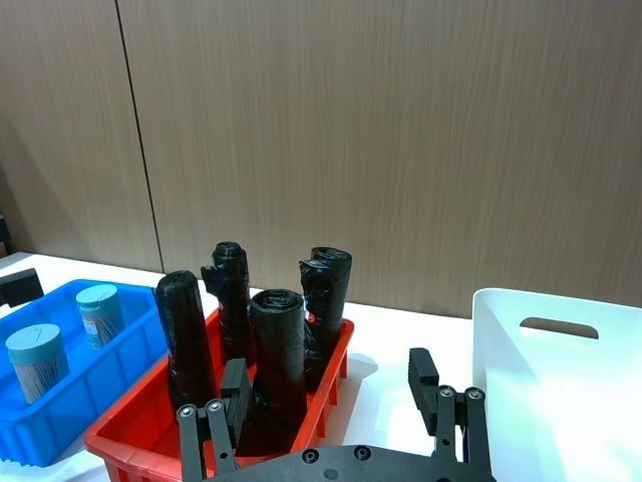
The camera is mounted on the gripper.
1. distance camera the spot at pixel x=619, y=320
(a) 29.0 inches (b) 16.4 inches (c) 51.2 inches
(b)
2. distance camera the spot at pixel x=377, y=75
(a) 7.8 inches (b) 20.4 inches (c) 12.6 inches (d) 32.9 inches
(b)
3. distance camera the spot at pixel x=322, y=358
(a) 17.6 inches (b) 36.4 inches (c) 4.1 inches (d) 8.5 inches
(a)
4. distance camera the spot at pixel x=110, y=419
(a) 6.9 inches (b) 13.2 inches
(b)
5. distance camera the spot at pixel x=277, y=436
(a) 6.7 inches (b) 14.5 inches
(b)
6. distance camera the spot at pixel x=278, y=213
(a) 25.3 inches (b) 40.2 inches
(a)
